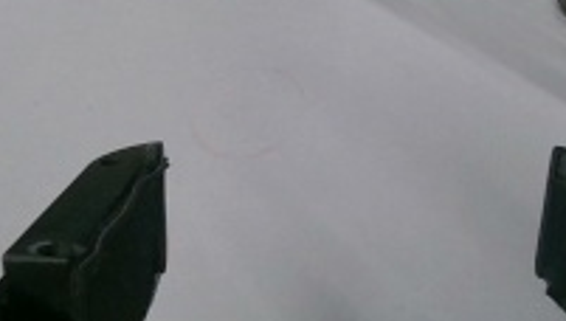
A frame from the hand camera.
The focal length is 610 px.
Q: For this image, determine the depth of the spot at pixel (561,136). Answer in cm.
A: Approx. 17.8 cm.
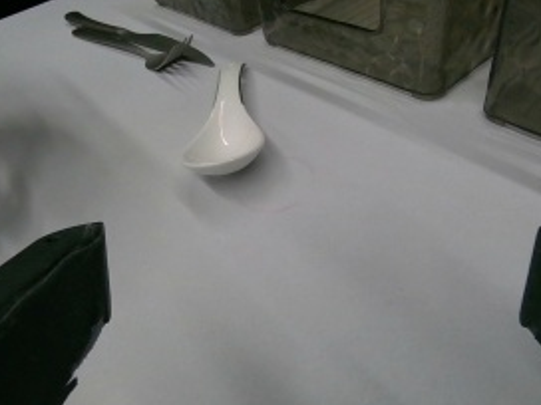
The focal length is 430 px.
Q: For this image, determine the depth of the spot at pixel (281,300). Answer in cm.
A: Approx. 16.7 cm.
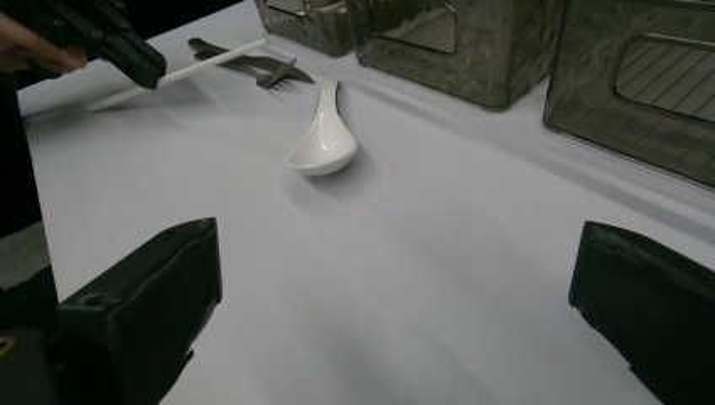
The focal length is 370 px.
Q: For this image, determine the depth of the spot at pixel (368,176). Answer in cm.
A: Approx. 22.0 cm.
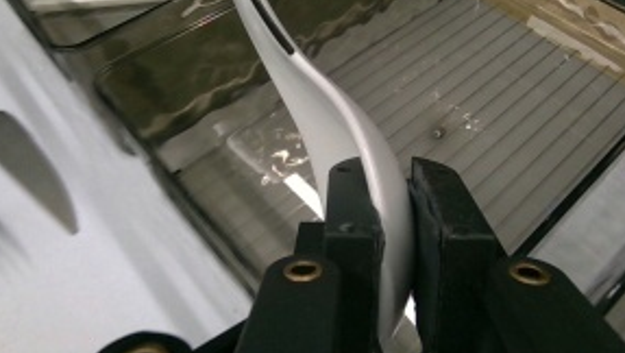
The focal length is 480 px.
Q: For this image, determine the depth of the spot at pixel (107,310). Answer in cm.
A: Approx. 21.1 cm.
